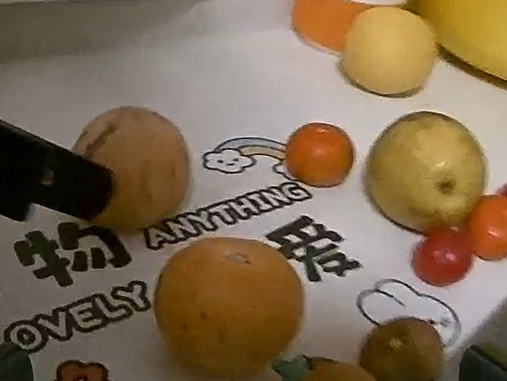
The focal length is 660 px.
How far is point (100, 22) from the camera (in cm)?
39.0
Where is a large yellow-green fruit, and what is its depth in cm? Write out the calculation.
Pixel: (426, 160)
Opposite edges: (392, 219), (460, 123)
Size in pixels = sqrt((460 - 392)^2 + (219 - 123)^2) = 118 px
Real size ≈ 5.1 cm
Distance from the camera = focal length * real size / size in pixels = 660 * 5.1 / 118 = 28.5 cm
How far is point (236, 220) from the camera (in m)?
0.28
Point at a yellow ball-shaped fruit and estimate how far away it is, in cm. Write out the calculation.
Pixel: (387, 57)
Opposite edges: (346, 36), (433, 65)
Size in pixels = sqrt((433 - 346)^2 + (65 - 36)^2) = 92 px
Real size ≈ 5.7 cm
Distance from the camera = focal length * real size / size in pixels = 660 * 5.7 / 92 = 40.9 cm
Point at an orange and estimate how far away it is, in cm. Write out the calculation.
Pixel: (318, 149)
Opposite edges: (286, 154), (354, 154)
Size in pixels = 354 - 286 = 68 px
Real size ≈ 3.2 cm
Distance from the camera = focal length * real size / size in pixels = 660 * 3.2 / 68 = 31.1 cm
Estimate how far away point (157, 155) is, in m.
0.25
